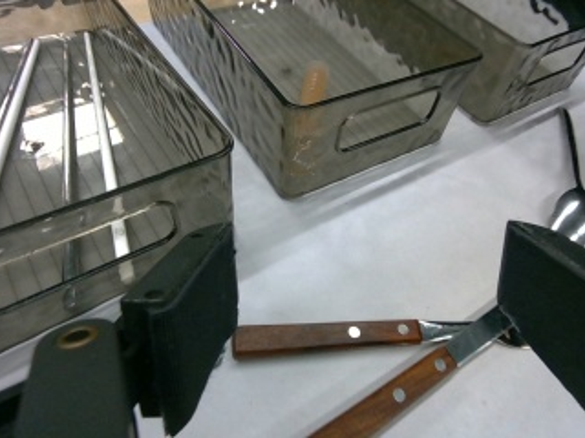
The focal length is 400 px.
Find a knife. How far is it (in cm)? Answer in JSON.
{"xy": [372, 415], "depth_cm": 18.2}
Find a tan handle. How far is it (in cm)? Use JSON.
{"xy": [262, 342], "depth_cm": 19.5}
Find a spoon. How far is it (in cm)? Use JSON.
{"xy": [576, 218], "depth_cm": 28.5}
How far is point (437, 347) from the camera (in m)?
0.21
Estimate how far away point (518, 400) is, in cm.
20.6
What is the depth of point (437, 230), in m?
0.27
